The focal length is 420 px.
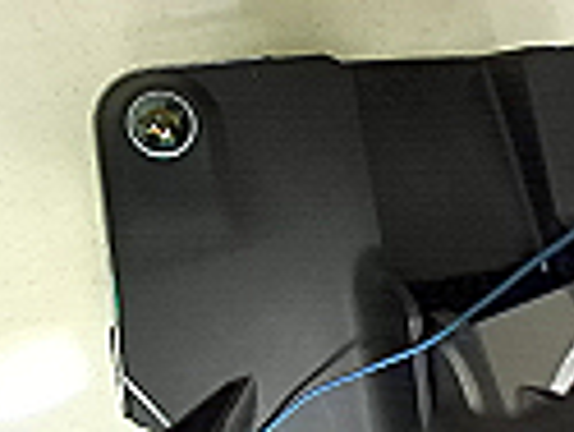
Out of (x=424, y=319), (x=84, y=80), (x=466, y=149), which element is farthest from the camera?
(x=84, y=80)

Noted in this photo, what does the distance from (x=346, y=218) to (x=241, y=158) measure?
103 millimetres

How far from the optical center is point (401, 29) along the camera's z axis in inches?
27.34

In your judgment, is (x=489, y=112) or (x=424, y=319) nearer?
(x=424, y=319)

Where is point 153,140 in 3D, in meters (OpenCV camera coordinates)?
(-0.105, -0.060, 0.339)

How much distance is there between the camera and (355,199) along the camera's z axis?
1.182 feet

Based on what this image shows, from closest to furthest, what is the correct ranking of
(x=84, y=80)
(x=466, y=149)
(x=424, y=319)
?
(x=424, y=319) < (x=466, y=149) < (x=84, y=80)

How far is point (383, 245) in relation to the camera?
0.359 m

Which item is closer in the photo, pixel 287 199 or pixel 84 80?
pixel 287 199

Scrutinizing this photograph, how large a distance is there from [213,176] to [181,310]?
111 mm

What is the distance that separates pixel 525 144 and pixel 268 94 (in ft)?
0.900

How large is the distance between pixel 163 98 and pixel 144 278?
0.144 metres

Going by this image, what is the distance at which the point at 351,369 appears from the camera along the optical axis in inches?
13.19

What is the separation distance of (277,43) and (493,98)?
352mm

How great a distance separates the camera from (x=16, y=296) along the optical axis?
0.591 m

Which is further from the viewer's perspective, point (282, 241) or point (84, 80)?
point (84, 80)

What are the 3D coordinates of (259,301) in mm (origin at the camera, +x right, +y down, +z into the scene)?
(-22, 70, 344)

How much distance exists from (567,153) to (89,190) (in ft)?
1.968

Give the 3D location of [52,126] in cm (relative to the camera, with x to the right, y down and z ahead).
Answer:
(-32.4, -12.5, 60.4)

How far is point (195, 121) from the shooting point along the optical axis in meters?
0.344

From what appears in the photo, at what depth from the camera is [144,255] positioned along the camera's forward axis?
34.1 centimetres

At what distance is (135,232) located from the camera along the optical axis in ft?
1.118

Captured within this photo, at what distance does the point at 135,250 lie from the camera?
340 mm
